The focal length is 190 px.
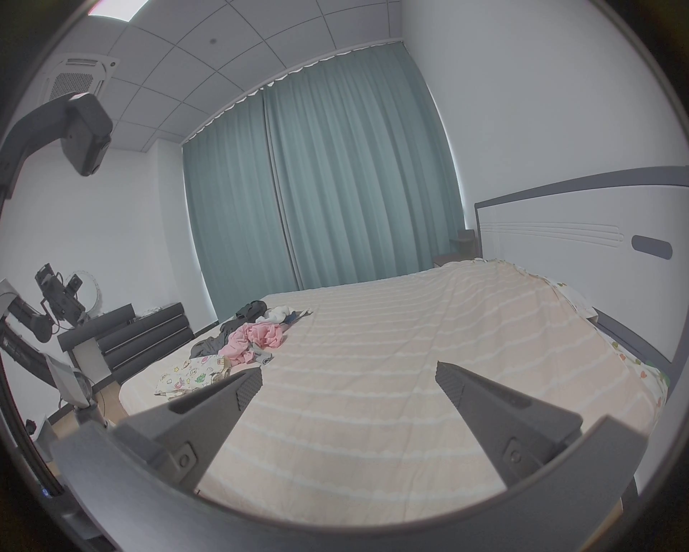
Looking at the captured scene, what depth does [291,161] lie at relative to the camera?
1.708 metres

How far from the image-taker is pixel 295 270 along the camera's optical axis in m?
1.972

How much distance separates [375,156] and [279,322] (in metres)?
1.619

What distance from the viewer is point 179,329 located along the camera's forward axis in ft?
6.135

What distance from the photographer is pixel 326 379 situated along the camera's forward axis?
0.501 metres

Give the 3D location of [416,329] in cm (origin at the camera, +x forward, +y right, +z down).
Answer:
(64.6, 26.6, 19.7)

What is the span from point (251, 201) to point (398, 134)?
5.552 feet

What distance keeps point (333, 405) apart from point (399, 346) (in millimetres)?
289

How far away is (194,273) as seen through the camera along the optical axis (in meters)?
2.221

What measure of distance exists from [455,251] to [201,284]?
326.7 centimetres

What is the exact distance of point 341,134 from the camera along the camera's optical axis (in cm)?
154.4

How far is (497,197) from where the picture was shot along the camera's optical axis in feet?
2.842

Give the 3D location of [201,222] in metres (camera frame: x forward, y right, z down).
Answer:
(2.117, -1.973, -0.741)

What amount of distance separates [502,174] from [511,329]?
0.924 metres

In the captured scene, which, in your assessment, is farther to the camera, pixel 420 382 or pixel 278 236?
pixel 278 236

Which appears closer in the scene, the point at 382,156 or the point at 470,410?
the point at 470,410

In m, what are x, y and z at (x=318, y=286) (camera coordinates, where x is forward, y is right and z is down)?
(1.965, -0.278, 0.107)

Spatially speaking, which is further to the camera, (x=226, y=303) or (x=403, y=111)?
(x=226, y=303)

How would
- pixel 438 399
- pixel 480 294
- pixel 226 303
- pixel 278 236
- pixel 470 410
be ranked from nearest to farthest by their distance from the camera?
pixel 470 410, pixel 438 399, pixel 480 294, pixel 278 236, pixel 226 303

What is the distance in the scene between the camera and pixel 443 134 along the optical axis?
1346 millimetres

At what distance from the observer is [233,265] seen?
2.155 metres

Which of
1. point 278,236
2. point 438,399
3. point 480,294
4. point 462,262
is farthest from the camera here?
point 278,236

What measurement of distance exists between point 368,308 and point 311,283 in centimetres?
111.9
